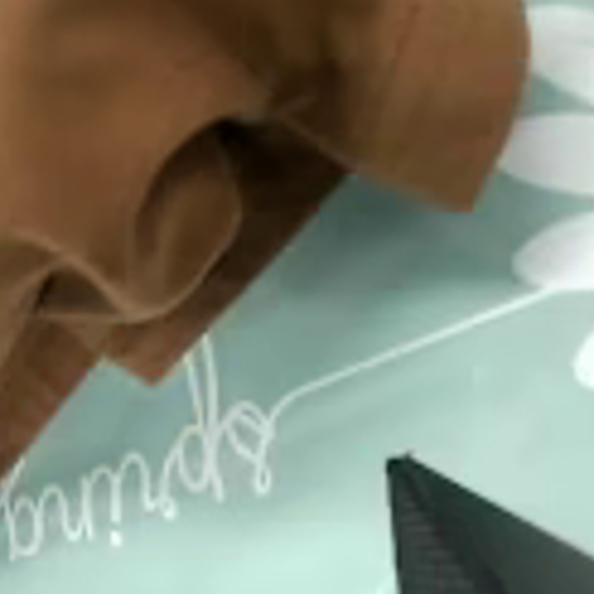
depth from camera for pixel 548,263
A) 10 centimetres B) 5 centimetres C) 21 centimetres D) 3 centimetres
C
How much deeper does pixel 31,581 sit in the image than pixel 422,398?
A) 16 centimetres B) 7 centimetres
B
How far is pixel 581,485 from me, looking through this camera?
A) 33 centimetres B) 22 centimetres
B
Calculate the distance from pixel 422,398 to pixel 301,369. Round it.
3 centimetres.
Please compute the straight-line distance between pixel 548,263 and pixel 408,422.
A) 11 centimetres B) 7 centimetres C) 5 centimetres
C
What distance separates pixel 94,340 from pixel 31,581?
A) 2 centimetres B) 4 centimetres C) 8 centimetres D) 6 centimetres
C
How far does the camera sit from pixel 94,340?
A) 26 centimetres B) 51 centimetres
A
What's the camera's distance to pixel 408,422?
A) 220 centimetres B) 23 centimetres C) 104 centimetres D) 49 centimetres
B
